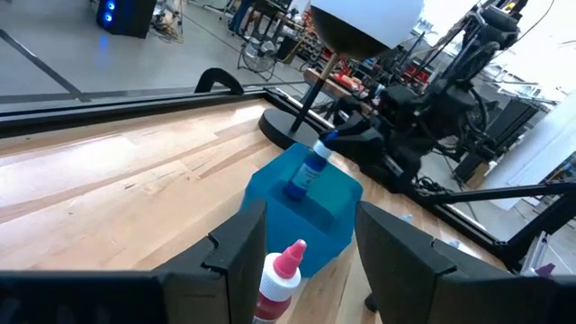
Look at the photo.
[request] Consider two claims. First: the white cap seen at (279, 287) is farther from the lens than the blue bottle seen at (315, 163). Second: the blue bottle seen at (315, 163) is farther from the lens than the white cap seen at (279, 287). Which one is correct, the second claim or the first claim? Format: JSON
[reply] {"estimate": "the second claim"}
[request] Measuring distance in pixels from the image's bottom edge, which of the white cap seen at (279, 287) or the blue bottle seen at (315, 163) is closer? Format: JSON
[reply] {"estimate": "the white cap"}
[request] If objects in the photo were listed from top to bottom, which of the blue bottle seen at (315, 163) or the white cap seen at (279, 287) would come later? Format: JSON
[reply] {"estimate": "the white cap"}
